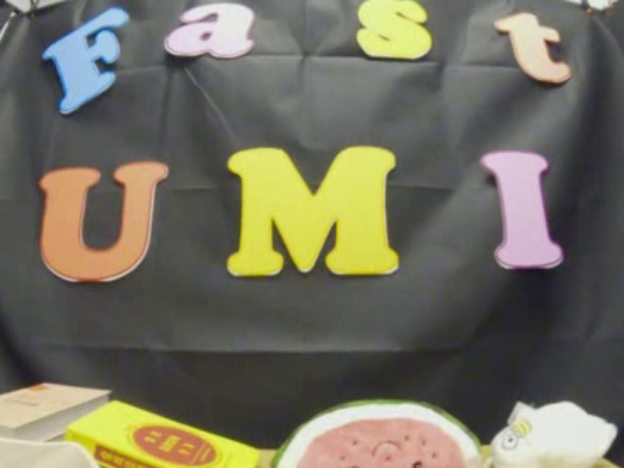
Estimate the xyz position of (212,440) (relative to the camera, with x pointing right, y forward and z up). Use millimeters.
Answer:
(-151, 598, -348)

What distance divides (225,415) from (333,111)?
80.9 centimetres

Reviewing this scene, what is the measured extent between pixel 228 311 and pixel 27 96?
3.042ft

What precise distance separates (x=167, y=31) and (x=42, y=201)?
0.618m

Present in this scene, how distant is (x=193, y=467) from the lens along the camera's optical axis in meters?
0.493

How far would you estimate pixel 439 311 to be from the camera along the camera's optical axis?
2.990 ft

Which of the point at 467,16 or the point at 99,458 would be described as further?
the point at 467,16

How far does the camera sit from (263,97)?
1028 millimetres

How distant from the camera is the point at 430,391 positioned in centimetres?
88.1

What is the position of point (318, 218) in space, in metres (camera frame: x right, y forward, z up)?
(0.013, 0.972, 0.039)

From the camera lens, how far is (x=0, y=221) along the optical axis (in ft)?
3.119

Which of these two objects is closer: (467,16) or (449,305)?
(449,305)

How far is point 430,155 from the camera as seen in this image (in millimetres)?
1011

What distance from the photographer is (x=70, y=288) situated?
934mm

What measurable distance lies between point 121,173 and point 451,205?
768 mm

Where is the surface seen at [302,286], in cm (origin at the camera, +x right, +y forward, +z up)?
(-1.9, 93.8, -12.3)

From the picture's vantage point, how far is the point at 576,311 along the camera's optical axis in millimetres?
910

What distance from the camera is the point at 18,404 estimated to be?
568 millimetres

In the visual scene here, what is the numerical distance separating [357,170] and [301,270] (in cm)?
28.2

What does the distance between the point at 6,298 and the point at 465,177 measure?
3.719ft

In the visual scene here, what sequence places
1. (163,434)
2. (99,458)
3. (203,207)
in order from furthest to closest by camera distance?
(203,207), (163,434), (99,458)

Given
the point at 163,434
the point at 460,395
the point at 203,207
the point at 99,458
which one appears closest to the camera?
the point at 99,458

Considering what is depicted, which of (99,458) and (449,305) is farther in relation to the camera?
(449,305)
